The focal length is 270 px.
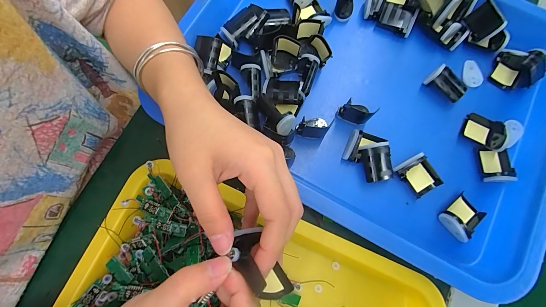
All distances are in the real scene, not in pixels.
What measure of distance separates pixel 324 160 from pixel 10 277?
12.84 inches

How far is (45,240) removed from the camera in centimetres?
26.8

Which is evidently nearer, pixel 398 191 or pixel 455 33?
pixel 398 191

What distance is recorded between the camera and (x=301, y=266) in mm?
283

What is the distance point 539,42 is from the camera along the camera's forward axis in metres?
0.327

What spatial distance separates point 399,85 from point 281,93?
0.503ft

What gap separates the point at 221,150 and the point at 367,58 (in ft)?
0.871

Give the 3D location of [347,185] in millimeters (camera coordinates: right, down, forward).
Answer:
(85, 37, 309)

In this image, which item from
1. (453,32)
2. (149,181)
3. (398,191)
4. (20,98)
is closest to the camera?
(20,98)

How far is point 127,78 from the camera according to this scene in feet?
0.988

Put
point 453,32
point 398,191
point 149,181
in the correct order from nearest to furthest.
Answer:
point 149,181
point 398,191
point 453,32

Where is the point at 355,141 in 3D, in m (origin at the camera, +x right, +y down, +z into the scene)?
(0.090, -0.013, 0.299)

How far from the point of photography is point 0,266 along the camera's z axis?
0.237 meters

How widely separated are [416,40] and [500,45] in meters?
0.098

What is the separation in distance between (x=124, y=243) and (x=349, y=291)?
9.03 inches

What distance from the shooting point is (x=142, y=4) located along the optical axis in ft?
0.854

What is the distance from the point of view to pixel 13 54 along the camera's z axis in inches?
7.36

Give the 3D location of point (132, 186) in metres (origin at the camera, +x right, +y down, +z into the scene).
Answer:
(-0.138, 0.033, 0.269)

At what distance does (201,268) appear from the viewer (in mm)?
158

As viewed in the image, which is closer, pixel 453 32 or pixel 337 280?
pixel 337 280

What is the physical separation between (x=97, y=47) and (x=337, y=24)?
0.276 metres

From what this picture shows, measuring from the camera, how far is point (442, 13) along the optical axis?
333mm

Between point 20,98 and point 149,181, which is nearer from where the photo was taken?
point 20,98
